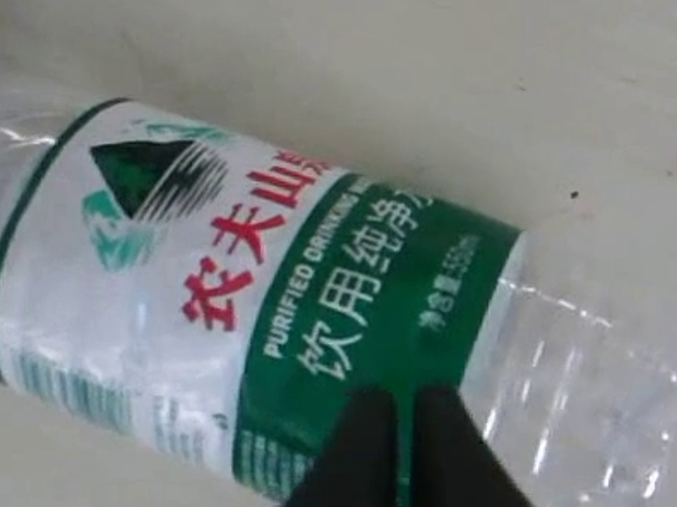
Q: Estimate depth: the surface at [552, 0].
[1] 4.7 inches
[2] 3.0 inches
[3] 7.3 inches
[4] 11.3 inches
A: 3
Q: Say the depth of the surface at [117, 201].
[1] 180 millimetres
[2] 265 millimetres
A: 1
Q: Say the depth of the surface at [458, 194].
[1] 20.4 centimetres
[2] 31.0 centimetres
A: 1
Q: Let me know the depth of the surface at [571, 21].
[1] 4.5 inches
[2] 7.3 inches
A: 2
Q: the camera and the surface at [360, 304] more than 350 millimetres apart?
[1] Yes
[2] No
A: 2
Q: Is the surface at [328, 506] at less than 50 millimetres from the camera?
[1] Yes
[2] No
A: 2
